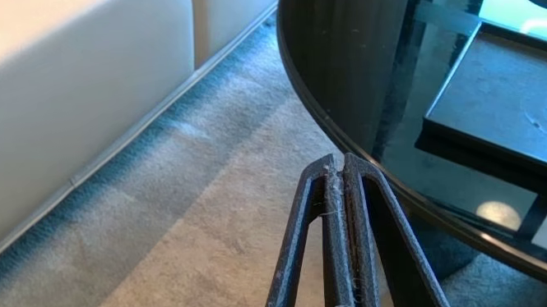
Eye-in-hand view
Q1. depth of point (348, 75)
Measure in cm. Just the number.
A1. 65.6

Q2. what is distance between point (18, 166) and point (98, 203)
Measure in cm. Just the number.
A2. 29.9

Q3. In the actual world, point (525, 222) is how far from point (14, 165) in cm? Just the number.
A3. 68.7

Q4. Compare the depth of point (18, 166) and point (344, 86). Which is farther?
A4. point (18, 166)

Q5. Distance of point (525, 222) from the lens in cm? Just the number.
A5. 49.0

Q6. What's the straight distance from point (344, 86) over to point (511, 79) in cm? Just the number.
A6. 20.5

